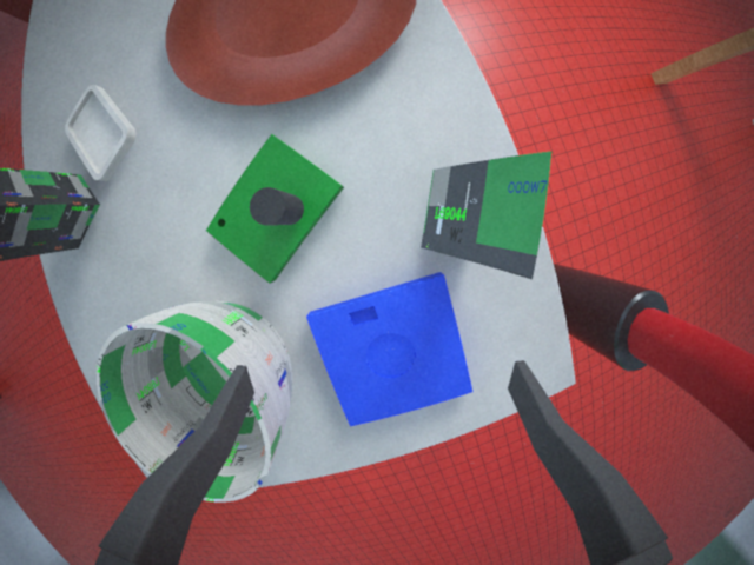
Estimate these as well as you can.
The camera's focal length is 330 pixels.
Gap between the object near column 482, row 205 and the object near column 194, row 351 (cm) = 13.9
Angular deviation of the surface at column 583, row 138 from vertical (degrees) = 90
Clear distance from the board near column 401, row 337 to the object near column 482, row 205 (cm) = 1.7
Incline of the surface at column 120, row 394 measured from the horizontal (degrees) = 89
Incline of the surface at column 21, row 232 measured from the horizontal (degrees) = 90
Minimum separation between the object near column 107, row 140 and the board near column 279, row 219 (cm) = 13.9
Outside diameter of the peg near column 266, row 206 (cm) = 2.4
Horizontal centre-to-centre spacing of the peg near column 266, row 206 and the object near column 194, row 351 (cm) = 15.5
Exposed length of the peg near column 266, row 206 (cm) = 5.3
